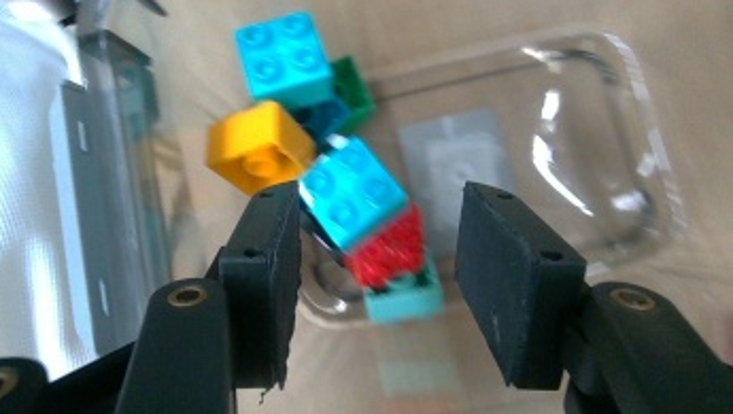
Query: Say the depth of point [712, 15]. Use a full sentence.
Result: The range from the camera to point [712, 15] is 24.6 centimetres.
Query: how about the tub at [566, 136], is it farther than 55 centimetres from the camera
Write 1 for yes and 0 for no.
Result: 0
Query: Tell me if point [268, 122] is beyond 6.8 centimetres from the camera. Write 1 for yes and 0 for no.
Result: 1
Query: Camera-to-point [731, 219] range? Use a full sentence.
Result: In this image, the depth of point [731, 219] is roughly 23.6 centimetres.
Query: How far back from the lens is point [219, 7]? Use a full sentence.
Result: The range from the camera to point [219, 7] is 26.4 centimetres.
